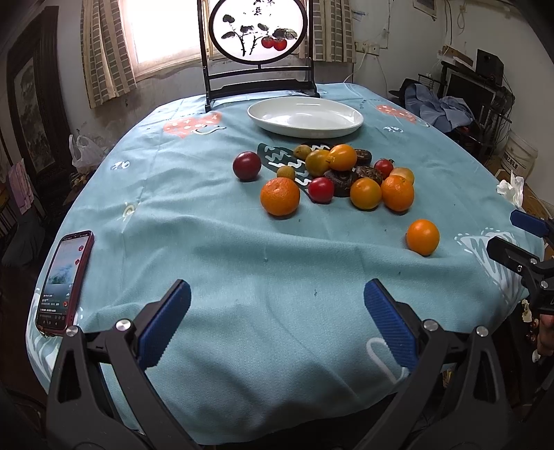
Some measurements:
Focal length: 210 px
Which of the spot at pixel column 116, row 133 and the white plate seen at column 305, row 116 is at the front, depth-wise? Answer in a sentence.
The nearer one is the white plate seen at column 305, row 116.
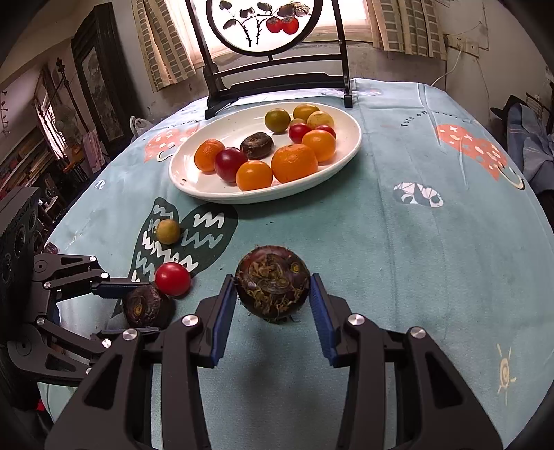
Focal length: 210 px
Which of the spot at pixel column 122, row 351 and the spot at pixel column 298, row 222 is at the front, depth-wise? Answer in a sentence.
The nearer one is the spot at pixel column 122, row 351.
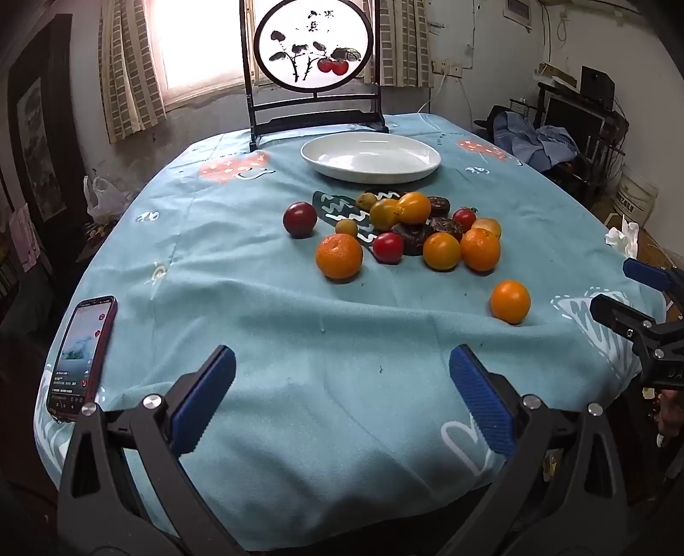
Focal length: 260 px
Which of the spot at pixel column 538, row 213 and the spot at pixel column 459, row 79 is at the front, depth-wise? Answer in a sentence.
The nearer one is the spot at pixel column 538, row 213.
